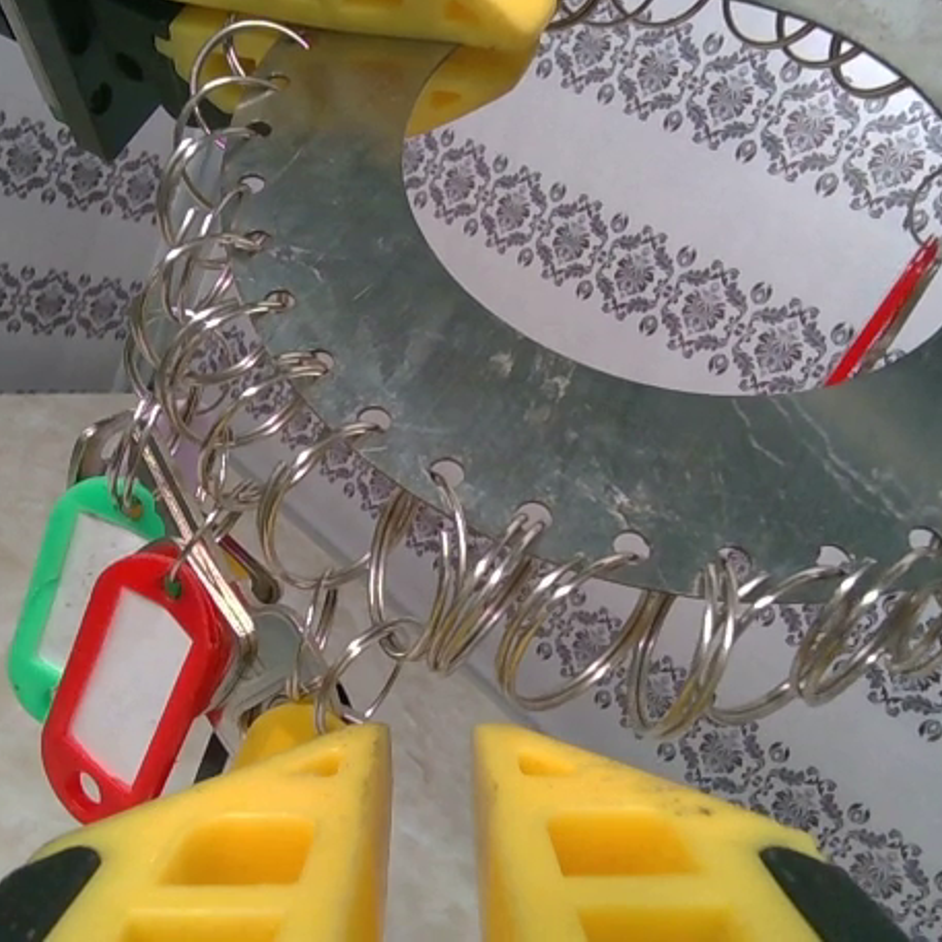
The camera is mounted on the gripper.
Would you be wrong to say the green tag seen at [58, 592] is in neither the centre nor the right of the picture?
No.
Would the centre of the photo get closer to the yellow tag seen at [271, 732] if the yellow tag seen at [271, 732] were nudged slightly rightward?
Yes.
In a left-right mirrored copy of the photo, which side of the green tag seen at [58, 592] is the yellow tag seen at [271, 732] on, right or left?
Left.
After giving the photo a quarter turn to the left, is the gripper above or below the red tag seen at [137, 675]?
Above.
